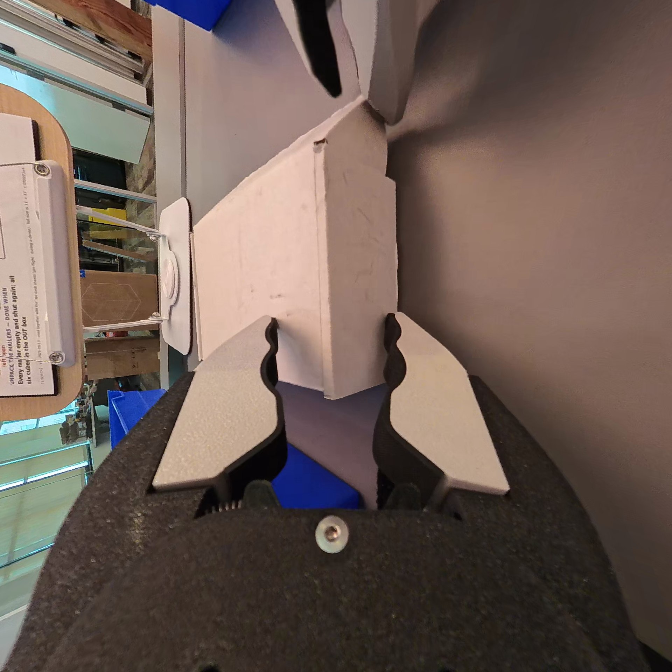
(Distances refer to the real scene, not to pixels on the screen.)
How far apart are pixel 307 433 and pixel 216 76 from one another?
1.241ft

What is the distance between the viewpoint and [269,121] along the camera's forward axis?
233 mm

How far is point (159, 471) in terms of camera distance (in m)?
0.062

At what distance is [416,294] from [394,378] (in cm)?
6.1

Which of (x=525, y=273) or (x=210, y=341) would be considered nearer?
(x=525, y=273)

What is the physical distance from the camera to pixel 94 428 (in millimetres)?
4600

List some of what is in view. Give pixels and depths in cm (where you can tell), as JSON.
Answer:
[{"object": "grey table", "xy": [527, 291], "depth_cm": 11.0}, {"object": "white mailer box", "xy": [298, 254], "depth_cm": 12.7}, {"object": "blue bin", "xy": [138, 411]}, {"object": "white plate-like mount", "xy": [174, 276], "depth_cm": 42.6}]

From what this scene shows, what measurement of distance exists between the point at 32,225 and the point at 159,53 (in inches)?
14.96

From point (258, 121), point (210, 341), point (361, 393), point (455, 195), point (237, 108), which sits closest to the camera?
point (455, 195)

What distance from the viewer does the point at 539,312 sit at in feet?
0.352

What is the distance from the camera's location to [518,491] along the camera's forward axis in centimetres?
6.0

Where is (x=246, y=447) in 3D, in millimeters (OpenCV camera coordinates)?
(-21, 27, 68)

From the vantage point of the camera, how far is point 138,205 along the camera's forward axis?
4.144 meters

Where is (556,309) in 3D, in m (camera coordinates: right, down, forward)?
(0.081, -0.010, 0.104)

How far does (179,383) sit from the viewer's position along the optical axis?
86mm

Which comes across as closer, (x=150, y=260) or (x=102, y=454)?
(x=150, y=260)

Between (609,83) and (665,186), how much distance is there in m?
0.039

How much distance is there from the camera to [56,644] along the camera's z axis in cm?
4.1
